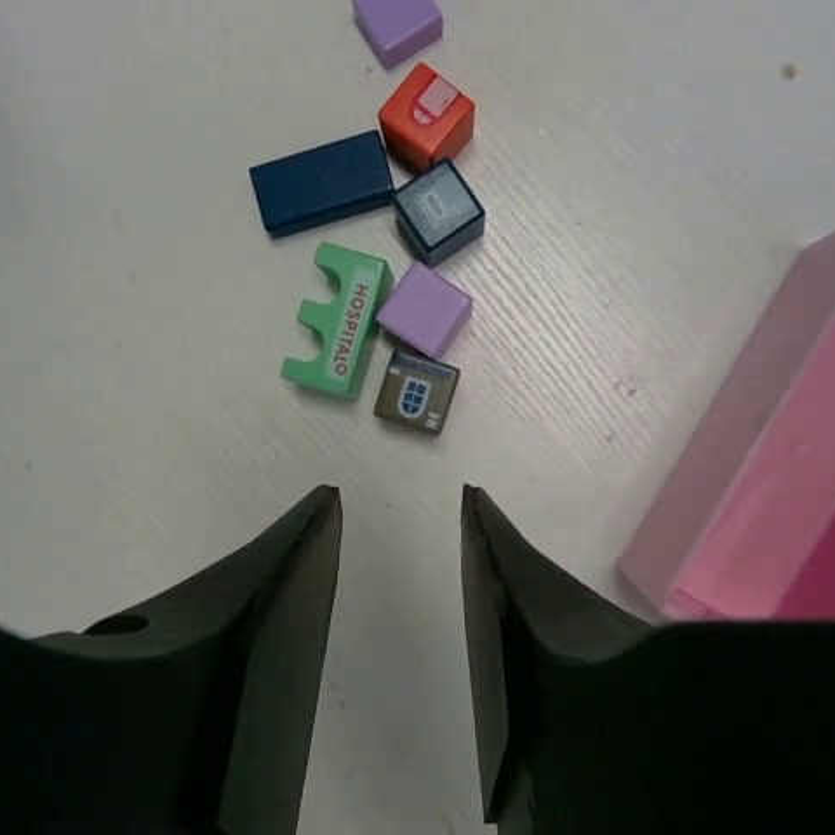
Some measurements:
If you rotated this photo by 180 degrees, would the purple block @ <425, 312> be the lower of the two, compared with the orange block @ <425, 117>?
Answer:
No
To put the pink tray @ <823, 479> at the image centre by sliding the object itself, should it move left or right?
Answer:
Left
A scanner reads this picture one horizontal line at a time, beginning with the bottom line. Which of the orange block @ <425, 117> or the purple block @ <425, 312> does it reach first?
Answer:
The purple block
